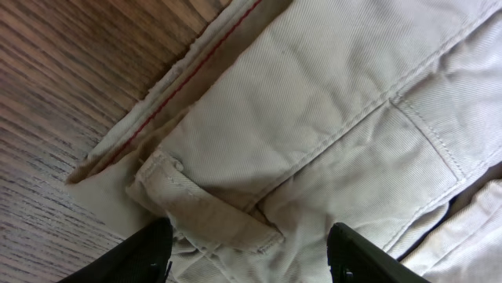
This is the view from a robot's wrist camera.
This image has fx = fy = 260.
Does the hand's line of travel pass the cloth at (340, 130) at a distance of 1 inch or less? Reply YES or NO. NO
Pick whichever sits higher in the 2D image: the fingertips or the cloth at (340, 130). In the 2D image, the cloth at (340, 130) appears higher than the fingertips.
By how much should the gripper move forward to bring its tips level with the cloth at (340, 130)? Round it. 1 centimeter or so.
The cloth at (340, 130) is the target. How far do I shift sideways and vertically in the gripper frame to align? You'd move 31 mm right and 38 mm up.
